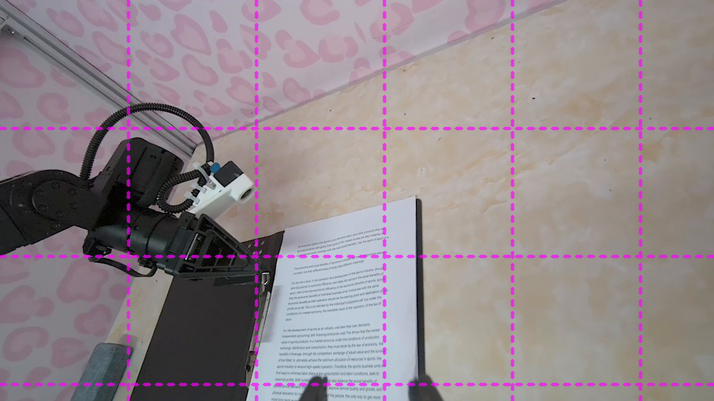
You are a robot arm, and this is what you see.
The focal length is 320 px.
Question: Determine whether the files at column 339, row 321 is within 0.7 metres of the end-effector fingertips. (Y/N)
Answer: Y

